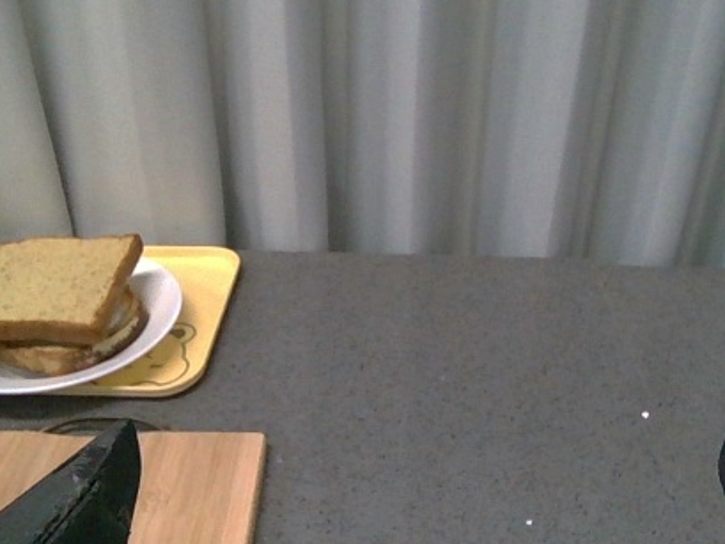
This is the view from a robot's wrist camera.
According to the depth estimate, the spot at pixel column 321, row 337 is 61.4 cm from the camera.
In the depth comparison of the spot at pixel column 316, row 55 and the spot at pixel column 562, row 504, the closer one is the spot at pixel column 562, row 504.
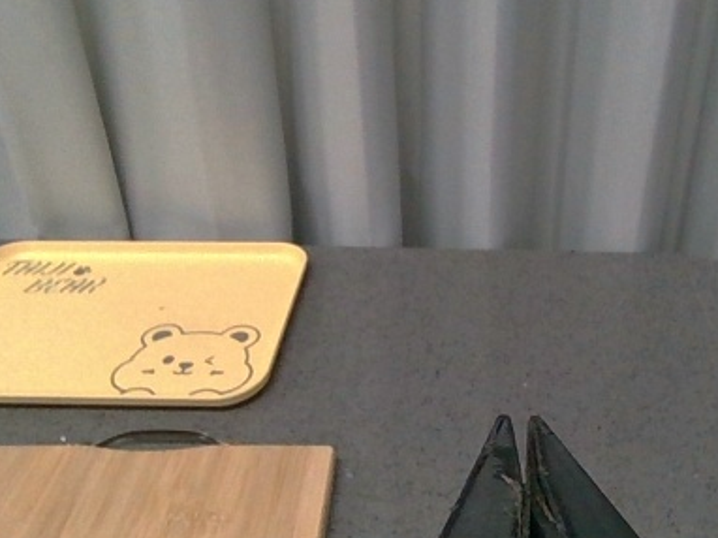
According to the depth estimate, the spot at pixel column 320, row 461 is 47.6 cm from the camera.
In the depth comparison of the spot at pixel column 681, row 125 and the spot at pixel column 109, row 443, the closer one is the spot at pixel column 109, row 443.
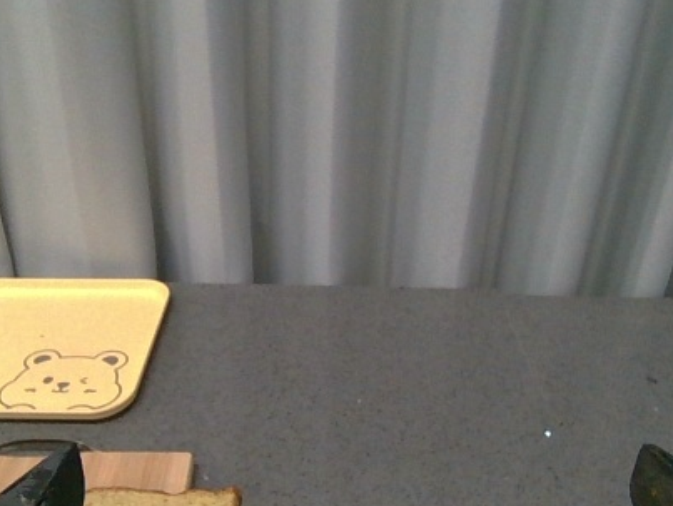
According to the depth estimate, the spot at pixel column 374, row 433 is 52.4 cm from the camera.
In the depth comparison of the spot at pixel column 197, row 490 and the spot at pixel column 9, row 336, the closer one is the spot at pixel column 197, row 490.
